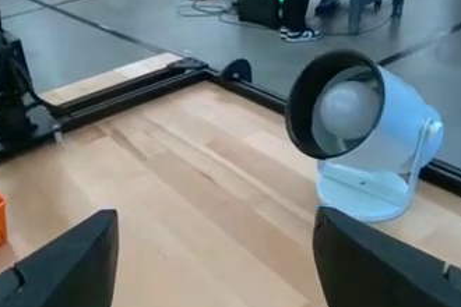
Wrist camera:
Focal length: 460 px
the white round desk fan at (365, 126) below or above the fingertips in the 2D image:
above
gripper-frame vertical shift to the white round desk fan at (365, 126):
7.6 cm down
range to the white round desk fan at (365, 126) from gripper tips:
37.2 cm
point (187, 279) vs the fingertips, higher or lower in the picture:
lower
